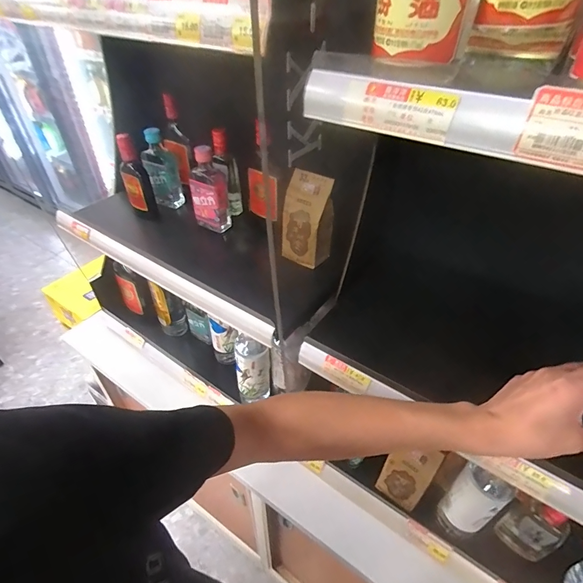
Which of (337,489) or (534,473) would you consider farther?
(337,489)

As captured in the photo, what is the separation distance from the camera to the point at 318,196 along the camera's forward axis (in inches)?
21.55

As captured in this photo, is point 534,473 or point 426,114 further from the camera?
point 534,473

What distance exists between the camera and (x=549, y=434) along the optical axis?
13.06 inches

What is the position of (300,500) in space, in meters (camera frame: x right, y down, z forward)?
(0.016, 0.377, 0.658)

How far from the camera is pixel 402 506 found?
60.0 cm

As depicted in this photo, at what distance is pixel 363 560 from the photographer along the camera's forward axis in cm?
61.7

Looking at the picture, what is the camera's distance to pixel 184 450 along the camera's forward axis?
0.984ft

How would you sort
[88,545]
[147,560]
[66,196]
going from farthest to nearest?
[66,196]
[147,560]
[88,545]

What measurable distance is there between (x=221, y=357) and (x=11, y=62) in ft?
6.379

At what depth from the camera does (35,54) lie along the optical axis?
2.029ft

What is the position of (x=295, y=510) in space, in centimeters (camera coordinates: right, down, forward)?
(0.7, 39.3, 65.7)

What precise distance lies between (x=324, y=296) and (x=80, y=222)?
48.3 cm

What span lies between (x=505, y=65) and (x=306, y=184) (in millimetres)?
282

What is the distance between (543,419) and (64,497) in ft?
1.256

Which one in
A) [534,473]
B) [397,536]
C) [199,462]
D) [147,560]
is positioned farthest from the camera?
[397,536]

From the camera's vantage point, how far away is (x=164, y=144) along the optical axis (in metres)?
0.713

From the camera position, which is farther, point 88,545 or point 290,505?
point 290,505

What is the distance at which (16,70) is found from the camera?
172.9 cm

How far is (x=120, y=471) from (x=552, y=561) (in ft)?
2.582

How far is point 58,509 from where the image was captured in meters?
0.221

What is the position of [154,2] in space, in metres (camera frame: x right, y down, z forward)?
(-0.117, -0.245, 0.310)
